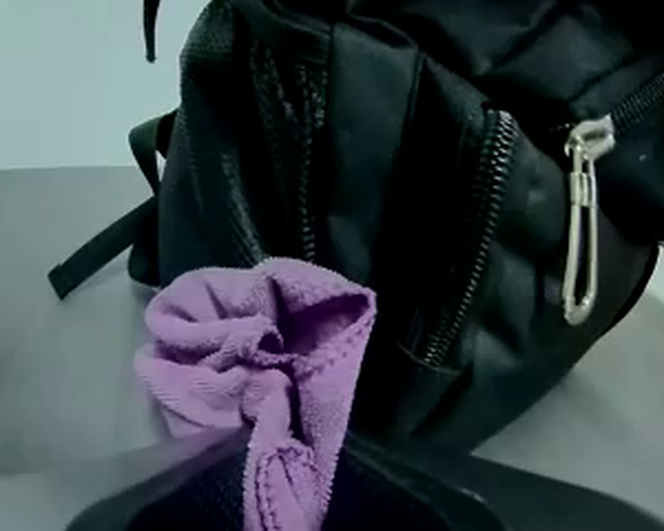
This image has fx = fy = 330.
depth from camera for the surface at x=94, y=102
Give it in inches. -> It's roughly 19.0 inches from the lens.
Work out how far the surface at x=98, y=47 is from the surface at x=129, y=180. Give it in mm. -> Estimated: 258 millimetres.
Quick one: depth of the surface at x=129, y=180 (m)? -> The depth is 0.480 metres.
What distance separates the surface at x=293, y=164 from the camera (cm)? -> 9.6 centimetres, roughly.
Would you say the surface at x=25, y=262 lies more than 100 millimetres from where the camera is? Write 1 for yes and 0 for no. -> 1
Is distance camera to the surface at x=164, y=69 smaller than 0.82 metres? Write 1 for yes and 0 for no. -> 1
